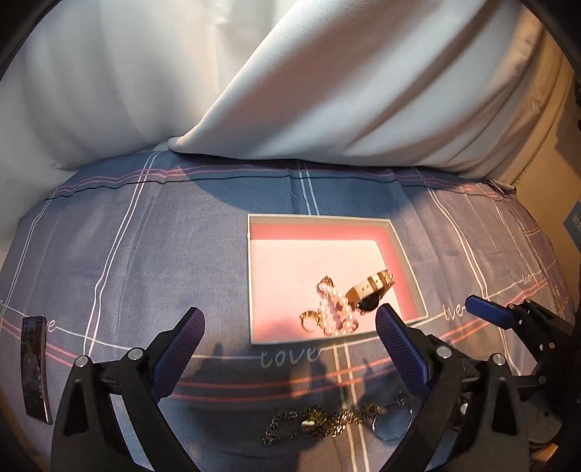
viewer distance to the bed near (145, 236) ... 11 inches
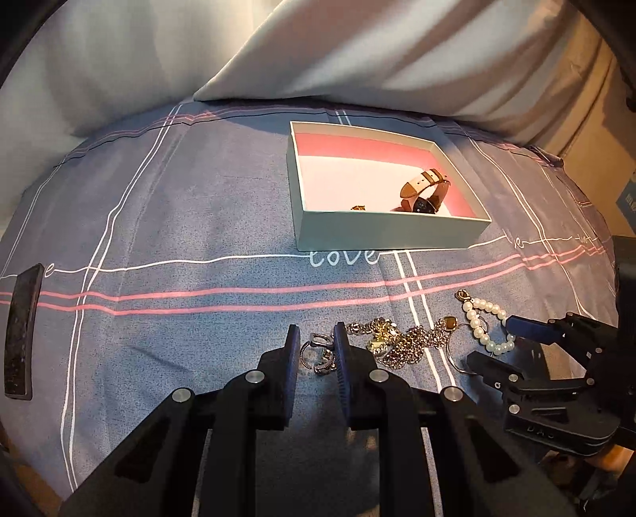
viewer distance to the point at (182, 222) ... 8 inches
